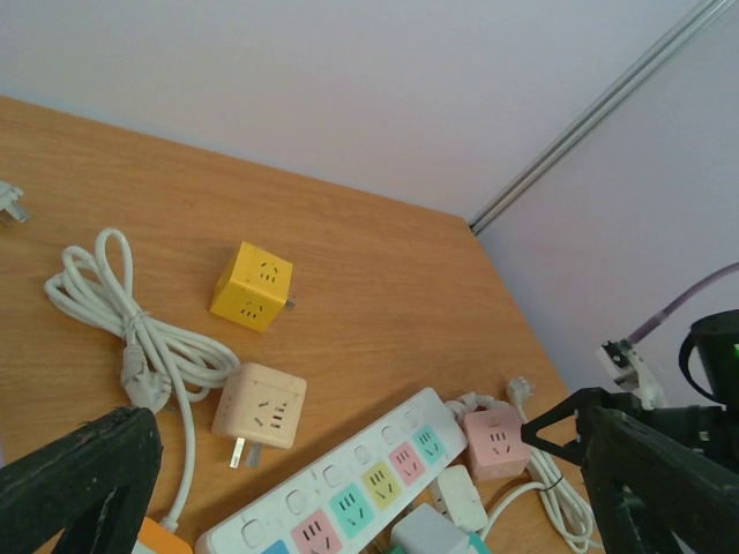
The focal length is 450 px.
Measured against the white adapter at x=455, y=495 and the white power strip, the gripper tips sit closer to the white power strip.
